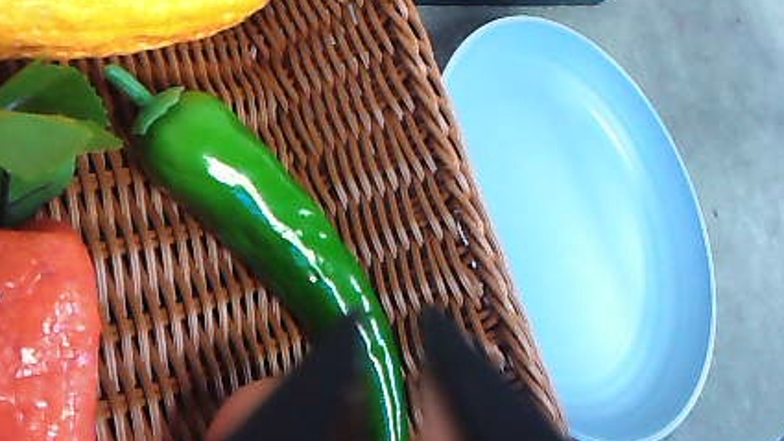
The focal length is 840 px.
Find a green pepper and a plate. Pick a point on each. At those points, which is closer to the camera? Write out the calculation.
Green pepper: at (198, 148), depth ≈ 24.7 cm
Plate: at (574, 157), depth ≈ 44.0 cm
Compare the depths: 24.7 < 44.0
Answer: green pepper
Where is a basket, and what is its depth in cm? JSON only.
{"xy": [329, 71], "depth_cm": 30.6}
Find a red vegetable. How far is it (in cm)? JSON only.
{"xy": [4, 299], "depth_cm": 19.4}
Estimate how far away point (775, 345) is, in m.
0.513
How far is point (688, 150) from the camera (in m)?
0.527
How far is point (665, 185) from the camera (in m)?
0.466
